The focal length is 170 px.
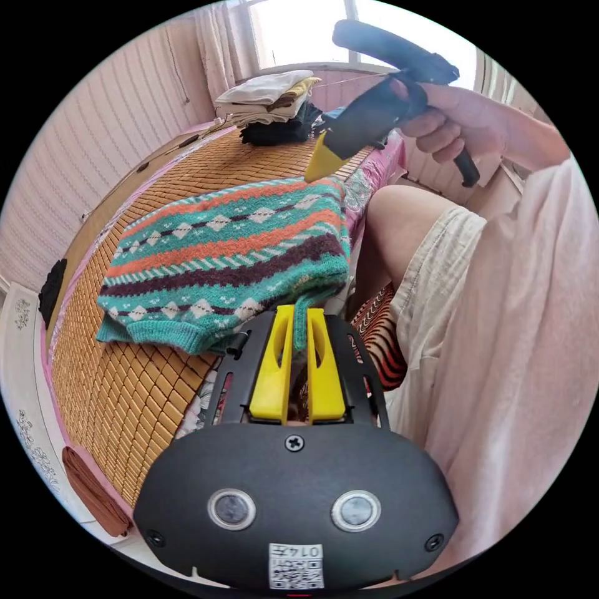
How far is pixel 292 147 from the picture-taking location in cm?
51.6

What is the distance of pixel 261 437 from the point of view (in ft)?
0.152

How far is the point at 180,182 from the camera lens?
50.9 centimetres

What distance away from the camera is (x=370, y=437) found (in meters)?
0.046

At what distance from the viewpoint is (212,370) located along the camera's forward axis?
0.837 feet

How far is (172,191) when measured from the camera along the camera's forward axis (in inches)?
19.13

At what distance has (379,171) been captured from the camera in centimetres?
46.7

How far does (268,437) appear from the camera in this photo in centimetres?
4.6

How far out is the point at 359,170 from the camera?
17.03 inches
